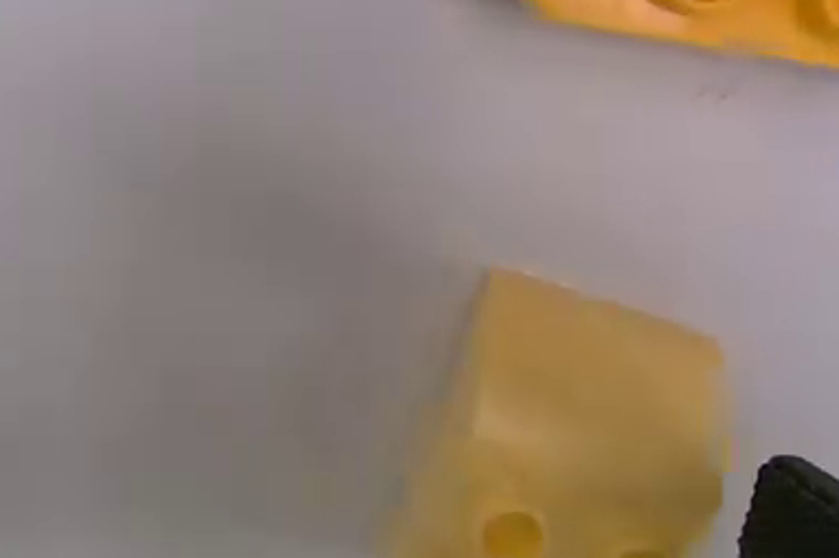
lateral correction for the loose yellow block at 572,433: Right
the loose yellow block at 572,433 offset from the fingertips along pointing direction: 0.2 in
